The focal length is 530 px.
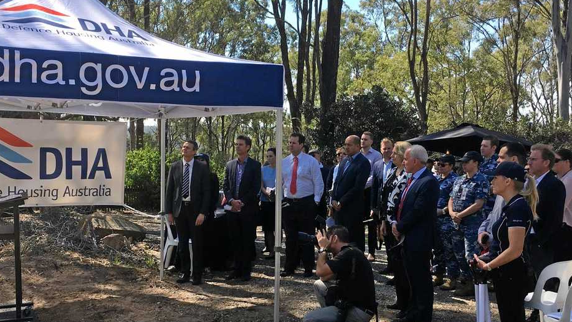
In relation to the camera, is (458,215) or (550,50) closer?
(458,215)

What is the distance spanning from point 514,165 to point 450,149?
27.1 ft

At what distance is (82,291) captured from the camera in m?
6.30

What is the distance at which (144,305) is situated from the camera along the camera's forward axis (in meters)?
5.80

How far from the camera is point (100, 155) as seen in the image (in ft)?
21.5

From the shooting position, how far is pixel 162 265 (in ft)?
22.5

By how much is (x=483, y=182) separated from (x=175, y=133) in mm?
35621

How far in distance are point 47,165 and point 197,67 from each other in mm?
2903

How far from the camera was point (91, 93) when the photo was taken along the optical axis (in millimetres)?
4069

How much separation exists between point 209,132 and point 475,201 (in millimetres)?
32249

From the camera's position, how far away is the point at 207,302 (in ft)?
19.7

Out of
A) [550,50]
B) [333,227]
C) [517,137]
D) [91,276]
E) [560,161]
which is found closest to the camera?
[333,227]

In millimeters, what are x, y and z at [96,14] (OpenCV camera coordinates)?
(-2028, -1571, 5622)

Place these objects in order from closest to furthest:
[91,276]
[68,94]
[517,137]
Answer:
[68,94], [91,276], [517,137]

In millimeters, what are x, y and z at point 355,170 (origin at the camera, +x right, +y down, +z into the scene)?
(874, 127, 6694)

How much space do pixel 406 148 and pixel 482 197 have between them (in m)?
1.51

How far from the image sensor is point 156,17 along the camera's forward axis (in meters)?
24.4

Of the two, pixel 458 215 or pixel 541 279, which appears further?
pixel 458 215

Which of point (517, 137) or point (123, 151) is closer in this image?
point (123, 151)

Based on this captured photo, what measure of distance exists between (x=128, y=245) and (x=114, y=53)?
4851mm

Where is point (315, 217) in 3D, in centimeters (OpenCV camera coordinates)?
(41, 78, 732)

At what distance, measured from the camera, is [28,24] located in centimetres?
464

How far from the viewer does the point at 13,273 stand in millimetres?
6871
